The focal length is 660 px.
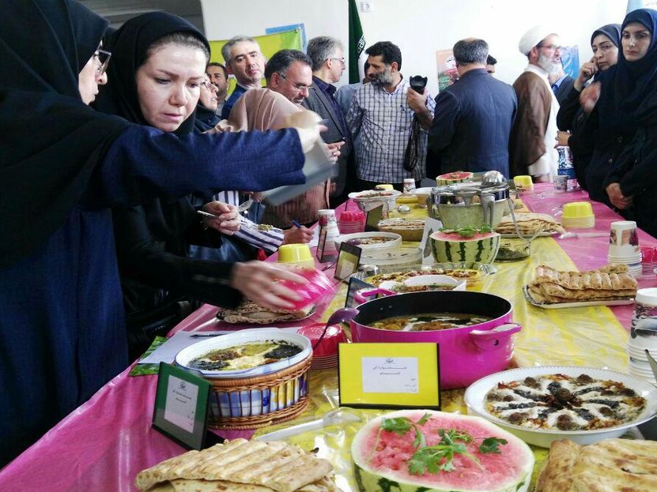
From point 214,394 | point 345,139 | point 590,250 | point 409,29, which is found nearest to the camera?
point 214,394

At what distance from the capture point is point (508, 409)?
1.04 m

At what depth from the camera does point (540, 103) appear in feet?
19.7

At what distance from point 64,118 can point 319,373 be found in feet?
2.49

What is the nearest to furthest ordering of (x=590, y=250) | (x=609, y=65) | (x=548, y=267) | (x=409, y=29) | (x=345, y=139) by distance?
(x=548, y=267) → (x=590, y=250) → (x=609, y=65) → (x=345, y=139) → (x=409, y=29)

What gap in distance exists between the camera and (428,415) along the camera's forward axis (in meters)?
0.83

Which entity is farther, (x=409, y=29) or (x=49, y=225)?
(x=409, y=29)

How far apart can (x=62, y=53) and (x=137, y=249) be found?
2.10 ft

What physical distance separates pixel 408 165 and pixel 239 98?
1930 mm

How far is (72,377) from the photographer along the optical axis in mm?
1602

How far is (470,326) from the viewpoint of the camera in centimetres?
117

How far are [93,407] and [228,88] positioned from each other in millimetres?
8311

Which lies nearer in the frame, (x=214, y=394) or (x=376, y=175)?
(x=214, y=394)

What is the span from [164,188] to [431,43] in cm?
767

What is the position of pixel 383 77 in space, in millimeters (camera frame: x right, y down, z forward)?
(497, -1514, 5978)

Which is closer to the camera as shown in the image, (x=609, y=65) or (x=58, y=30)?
(x=58, y=30)

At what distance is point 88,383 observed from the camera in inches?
64.5

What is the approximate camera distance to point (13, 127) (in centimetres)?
141

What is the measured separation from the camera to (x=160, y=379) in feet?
4.04

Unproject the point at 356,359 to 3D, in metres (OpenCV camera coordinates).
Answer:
(0.05, 0.20, 1.15)

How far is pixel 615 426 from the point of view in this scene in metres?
0.93

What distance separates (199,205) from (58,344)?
1214 mm

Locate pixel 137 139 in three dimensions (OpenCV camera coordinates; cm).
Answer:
(-39, -22, 139)
